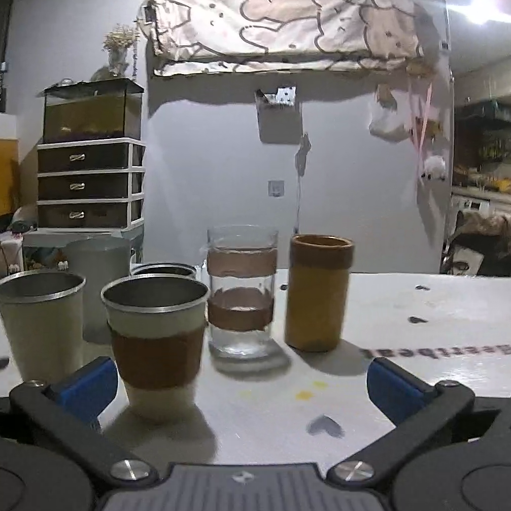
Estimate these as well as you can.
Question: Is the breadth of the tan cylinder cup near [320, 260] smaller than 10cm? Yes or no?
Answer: yes

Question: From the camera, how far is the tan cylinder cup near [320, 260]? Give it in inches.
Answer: 15.1in

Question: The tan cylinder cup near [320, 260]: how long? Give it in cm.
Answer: 12.9cm

